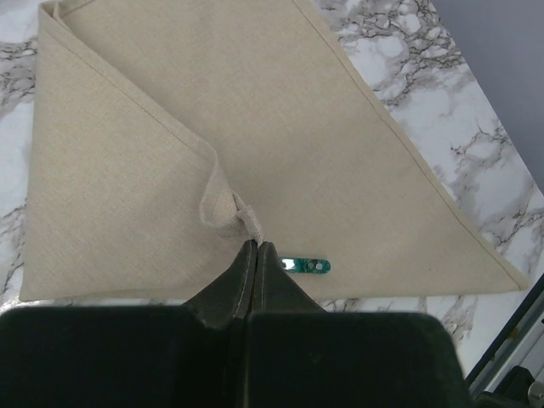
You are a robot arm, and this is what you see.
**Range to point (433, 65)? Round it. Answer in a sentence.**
The distance between the lens and point (433, 65) is 15 in.

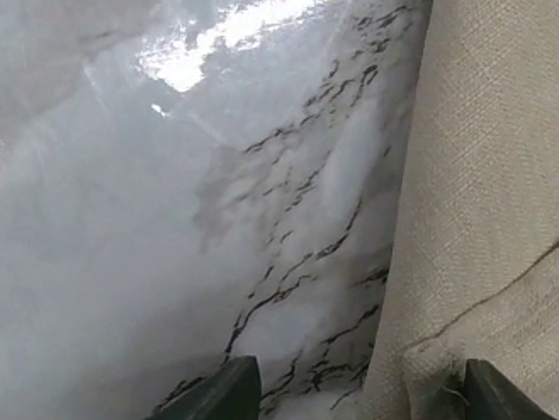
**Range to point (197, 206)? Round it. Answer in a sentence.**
The distance between the lens and point (197, 206) is 6 in.

